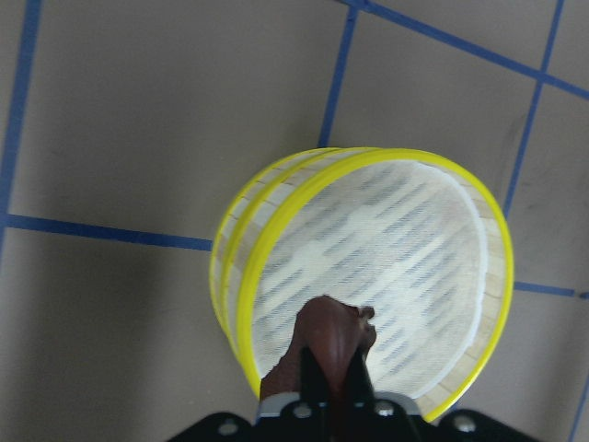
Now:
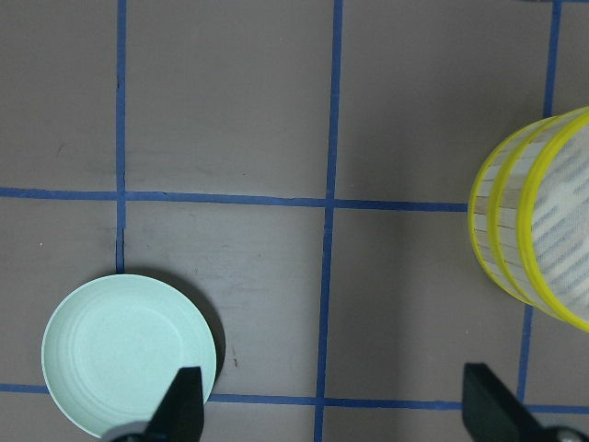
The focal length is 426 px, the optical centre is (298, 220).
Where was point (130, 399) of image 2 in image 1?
out of view
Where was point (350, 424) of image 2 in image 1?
out of view
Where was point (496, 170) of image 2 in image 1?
[243, 207]
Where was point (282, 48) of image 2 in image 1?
out of view
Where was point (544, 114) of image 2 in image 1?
[320, 141]
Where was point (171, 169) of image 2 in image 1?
out of view
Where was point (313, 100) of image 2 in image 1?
out of view
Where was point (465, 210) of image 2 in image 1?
[208, 248]
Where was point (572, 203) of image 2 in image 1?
[321, 267]
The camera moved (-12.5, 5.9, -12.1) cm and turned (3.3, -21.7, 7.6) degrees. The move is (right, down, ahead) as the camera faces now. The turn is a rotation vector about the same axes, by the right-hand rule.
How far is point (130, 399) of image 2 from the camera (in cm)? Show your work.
Same point in image 1: out of view, so can't triangulate
Depth ≈ 51.0 cm
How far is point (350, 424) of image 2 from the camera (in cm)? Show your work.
Same point in image 1: out of view, so can't triangulate
Depth ≈ 51.8 cm
